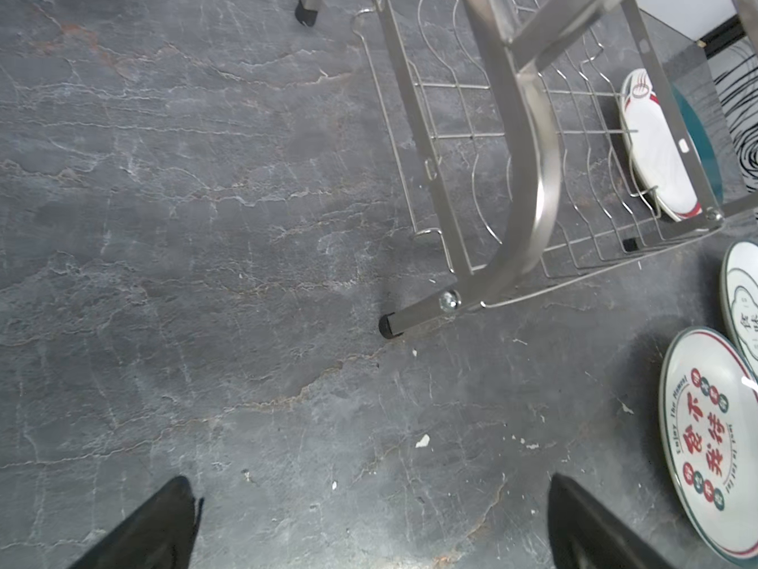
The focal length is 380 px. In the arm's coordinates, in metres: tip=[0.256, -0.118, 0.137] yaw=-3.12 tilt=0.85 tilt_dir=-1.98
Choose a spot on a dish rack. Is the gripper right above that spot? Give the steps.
Dish rack: at (503, 71)
Spot straight below the gripper: (265, 443)
Error right in the image ~ 0.045 m
Error up in the image ~ 0.125 m
Image right, in the arm's axes = (cos(yaw), sin(yaw)) = (cos(-3.12), sin(-3.12)) = (-1.000, -0.022)
Image up, in the arm's axes = (-sin(yaw), cos(yaw)) = (0.022, -1.000)
Move = error right * image right + error up * image up = 0.045 * (-1.000, -0.022) + 0.125 * (0.022, -1.000) = (-0.042, -0.126) m
New position = tip + move = (0.256, -0.118) + (-0.042, -0.126) = (0.214, -0.244) m
Length of the move = sqrt((-0.042)**2 + (-0.126)**2) = 0.133 m
Lined up (within 0.02 m)? 0.133 >= 0.02, so no
